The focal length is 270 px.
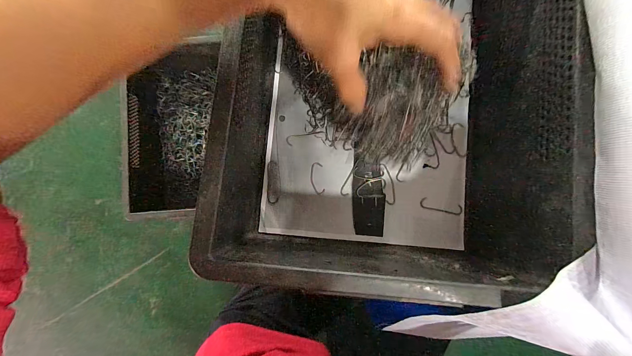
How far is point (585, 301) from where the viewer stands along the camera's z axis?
5.92 inches

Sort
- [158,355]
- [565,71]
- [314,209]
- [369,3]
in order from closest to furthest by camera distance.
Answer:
[369,3], [565,71], [314,209], [158,355]

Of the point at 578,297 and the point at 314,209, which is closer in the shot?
the point at 578,297

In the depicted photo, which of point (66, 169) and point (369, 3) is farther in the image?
point (66, 169)

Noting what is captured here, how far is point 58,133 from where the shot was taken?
28.10 inches

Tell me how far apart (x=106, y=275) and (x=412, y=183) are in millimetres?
838

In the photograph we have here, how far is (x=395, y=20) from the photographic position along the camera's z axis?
0.159 m

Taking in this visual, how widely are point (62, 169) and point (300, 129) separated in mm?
809

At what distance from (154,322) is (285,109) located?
0.769 metres

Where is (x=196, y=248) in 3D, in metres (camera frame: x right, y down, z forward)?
(-0.072, 0.042, 0.164)

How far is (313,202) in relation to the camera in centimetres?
27.8

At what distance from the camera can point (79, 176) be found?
2.498 ft

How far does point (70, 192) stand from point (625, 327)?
105.3 cm

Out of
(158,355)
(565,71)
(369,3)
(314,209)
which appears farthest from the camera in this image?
(158,355)

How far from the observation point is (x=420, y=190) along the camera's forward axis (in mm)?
282

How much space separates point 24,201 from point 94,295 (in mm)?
300

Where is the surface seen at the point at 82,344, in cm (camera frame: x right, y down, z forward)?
(-62.9, 44.8, 73.5)

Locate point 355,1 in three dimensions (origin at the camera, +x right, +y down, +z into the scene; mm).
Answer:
(20, -90, 140)

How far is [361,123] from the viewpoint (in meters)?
0.287

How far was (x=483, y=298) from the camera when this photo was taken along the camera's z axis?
163mm

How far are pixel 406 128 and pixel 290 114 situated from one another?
0.123m

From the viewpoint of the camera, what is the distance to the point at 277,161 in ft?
0.921

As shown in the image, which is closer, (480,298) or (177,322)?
(480,298)
